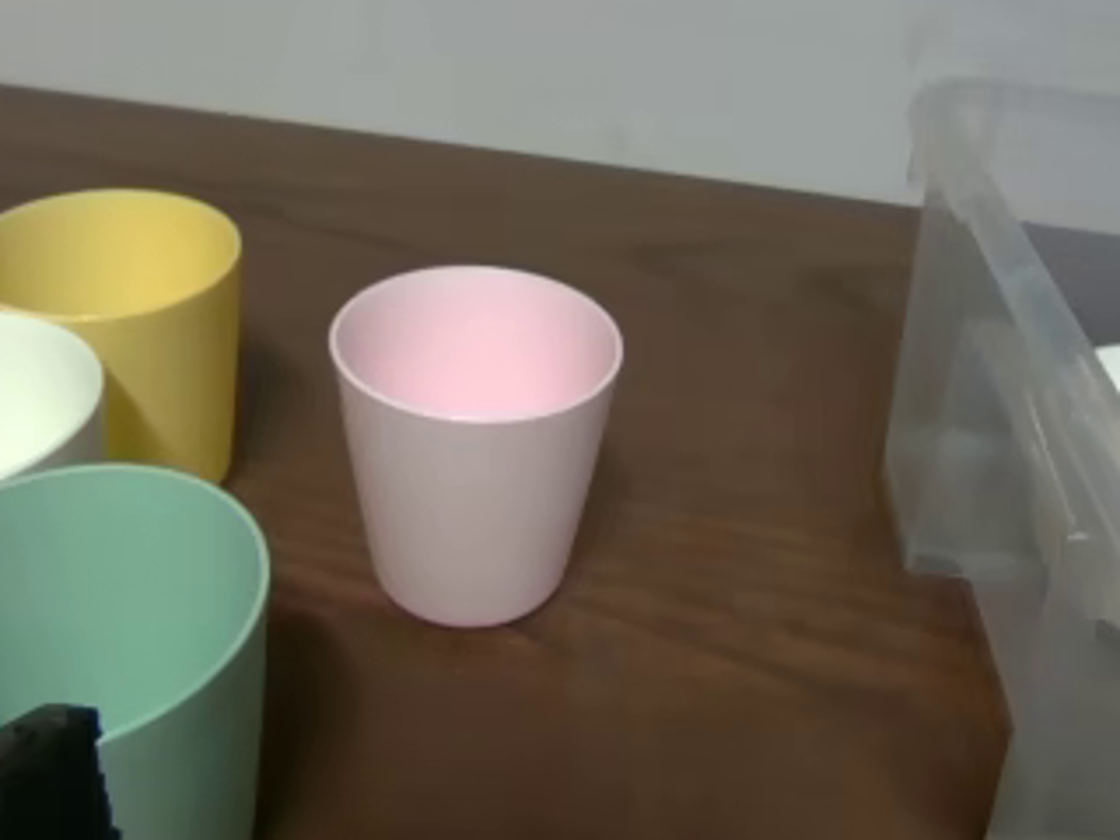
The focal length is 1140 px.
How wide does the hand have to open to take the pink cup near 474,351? Looks like 6.6 centimeters.
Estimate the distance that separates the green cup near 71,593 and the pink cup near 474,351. I'd say 13.0 centimeters.
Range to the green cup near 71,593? The camera is 25.4 centimeters from the green cup near 71,593.
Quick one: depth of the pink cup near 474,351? Somewhere near 34.2 centimeters.
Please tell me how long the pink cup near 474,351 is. I'd guess 10.1 centimeters.
